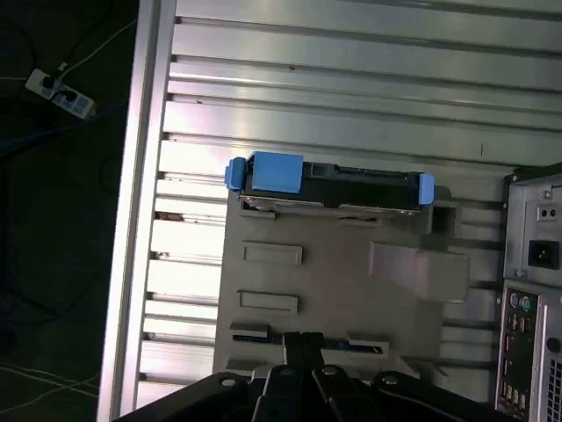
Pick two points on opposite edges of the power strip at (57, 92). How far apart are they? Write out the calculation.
True size ≈ 24.1 cm
Edges: (30, 77), (94, 113)
Apparent size = √((94 - 30)² + (113 - 77)²) = 73 px
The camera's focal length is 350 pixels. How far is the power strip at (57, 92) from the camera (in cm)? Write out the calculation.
Distance = focal length · true size / apparent size = 350 · 24.1 / 73 = 115.5 cm
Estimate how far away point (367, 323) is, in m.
0.34
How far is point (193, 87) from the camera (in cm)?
35.0
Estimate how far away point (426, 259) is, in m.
0.20
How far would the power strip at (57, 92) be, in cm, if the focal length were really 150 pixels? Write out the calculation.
Distance = focal length · true size / apparent size = 150 · 24.1 / 73 = 49.5 cm
